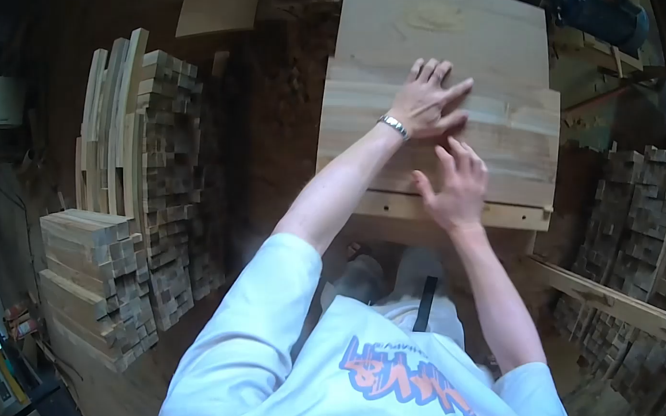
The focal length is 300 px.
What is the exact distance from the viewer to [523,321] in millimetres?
327

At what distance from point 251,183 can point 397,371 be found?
4.013 ft

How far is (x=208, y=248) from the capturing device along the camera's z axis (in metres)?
1.192

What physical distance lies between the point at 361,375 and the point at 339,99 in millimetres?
429

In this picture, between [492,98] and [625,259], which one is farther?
[625,259]

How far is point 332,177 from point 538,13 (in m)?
0.585

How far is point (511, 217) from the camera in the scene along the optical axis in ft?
1.532

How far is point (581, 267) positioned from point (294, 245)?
4.451ft

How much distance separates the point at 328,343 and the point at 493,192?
392mm

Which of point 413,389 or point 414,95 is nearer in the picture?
point 413,389

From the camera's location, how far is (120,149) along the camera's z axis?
741 millimetres

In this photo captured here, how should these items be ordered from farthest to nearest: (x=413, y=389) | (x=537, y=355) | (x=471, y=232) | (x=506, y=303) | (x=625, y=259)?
(x=625, y=259), (x=471, y=232), (x=506, y=303), (x=537, y=355), (x=413, y=389)

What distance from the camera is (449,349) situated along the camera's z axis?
0.371 metres

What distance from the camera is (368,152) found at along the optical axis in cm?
38.5

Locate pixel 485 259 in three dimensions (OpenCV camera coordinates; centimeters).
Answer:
(22.7, 7.9, 39.7)

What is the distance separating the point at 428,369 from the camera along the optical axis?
0.281 metres

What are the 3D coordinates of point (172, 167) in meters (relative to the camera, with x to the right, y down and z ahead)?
(-0.562, -0.131, 0.906)

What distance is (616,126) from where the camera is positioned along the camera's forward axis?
2.864 feet

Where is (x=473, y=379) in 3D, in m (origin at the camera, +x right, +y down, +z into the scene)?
(0.167, 0.221, 0.294)

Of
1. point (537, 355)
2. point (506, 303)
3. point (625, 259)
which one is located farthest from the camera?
point (625, 259)

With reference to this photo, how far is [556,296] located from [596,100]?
107.1 cm

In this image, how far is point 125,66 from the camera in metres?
0.704

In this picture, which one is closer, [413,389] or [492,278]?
[413,389]
